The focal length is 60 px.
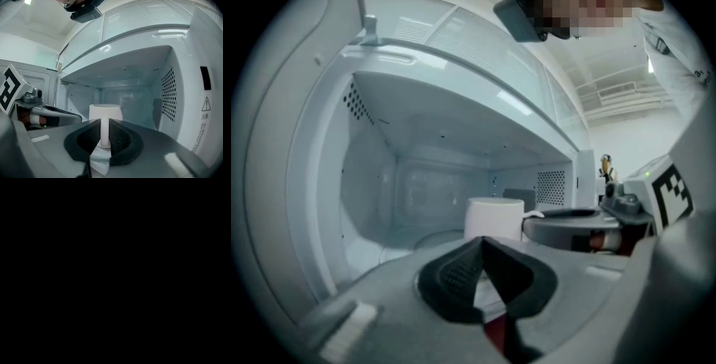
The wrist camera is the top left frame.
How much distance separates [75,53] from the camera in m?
0.955

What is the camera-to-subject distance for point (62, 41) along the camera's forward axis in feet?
5.880

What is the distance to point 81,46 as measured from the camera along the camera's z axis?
2.900 ft

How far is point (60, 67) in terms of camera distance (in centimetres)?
160.6

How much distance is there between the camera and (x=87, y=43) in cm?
80.6

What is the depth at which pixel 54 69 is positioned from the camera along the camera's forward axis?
167.9 centimetres

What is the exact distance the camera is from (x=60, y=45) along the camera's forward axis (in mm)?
1736

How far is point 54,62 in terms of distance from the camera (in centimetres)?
165.1
